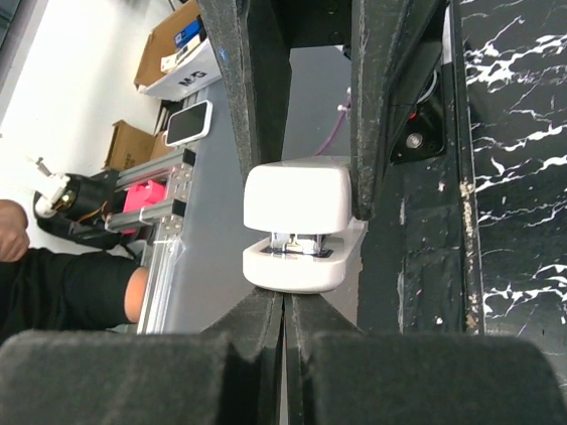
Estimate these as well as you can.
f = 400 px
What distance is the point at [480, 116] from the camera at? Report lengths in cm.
44.1 centimetres
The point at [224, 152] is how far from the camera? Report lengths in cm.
74.3 centimetres
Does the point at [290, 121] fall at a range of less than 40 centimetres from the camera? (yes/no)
No
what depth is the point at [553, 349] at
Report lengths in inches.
13.1 inches
